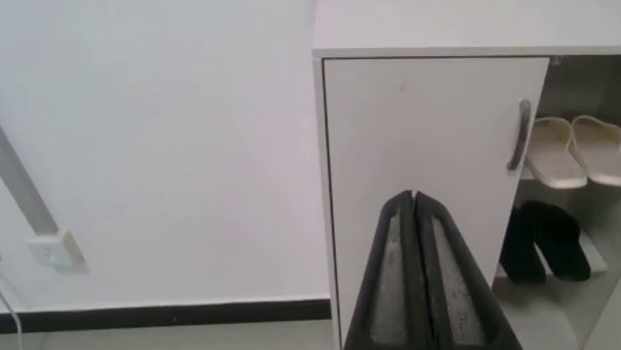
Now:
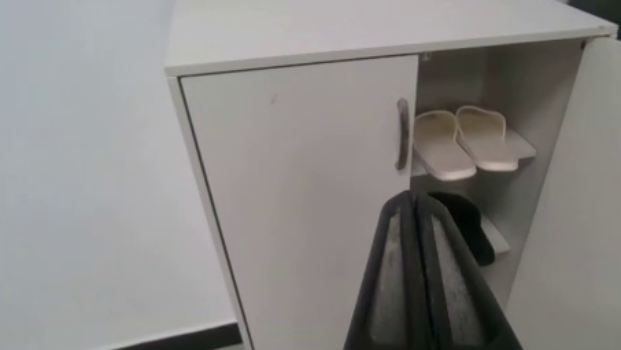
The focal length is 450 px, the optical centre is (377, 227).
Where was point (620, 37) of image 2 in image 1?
out of view
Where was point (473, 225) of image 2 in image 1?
[573, 240]
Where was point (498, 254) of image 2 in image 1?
[594, 273]
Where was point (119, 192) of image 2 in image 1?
[239, 162]
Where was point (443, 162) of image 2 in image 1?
[553, 169]
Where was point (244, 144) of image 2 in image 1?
[369, 128]
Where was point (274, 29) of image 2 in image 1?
[410, 22]
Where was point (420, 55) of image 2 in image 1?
[551, 58]
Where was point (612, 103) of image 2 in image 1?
out of view
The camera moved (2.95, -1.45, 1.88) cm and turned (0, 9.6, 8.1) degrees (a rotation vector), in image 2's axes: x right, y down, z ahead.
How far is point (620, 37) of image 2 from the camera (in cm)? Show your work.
Match in image 1: out of view, so can't triangulate
Depth ≈ 65.7 cm
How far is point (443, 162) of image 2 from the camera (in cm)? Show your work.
Match in image 1: (553, 169)
Lens distortion: small
With the camera's turn undone = (553, 169) rotated by (0, -9.6, -8.1) degrees = (462, 154)
Shift in x = 462 - 443 = 19 px
Pixels from centre = 462 - 377 = 85 px
Depth = (focal length * move right - pixels from centre * move ahead) / shift = (450 * 2.95 - 85 * 1.88) / 19 = (1327.5 - 159.8) / 19 = 1167.7 / 19 = 61.5 cm
